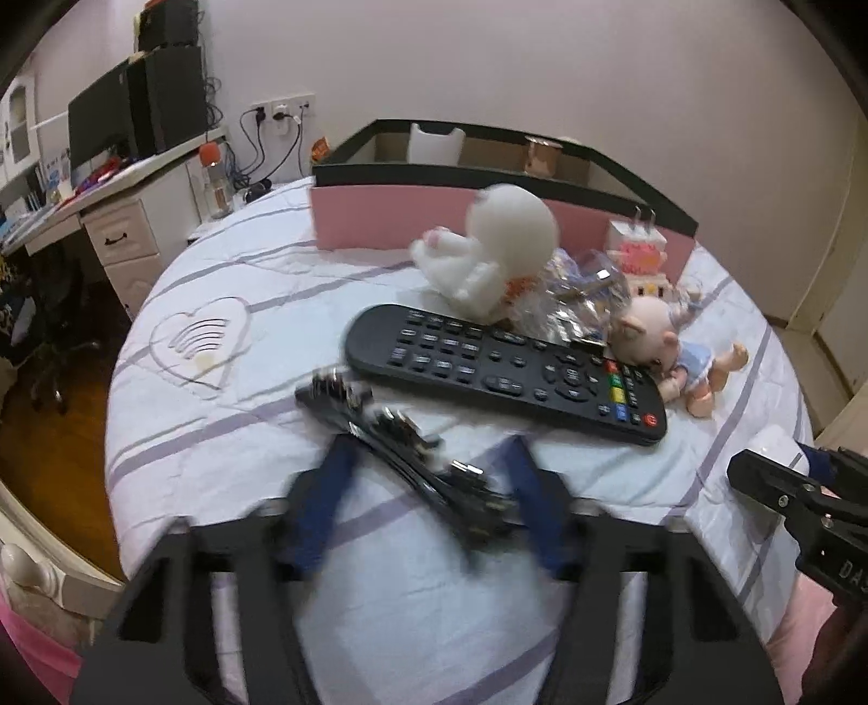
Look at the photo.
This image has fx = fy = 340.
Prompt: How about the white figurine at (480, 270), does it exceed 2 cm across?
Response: Yes

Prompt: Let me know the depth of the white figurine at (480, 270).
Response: About 13.8 cm.

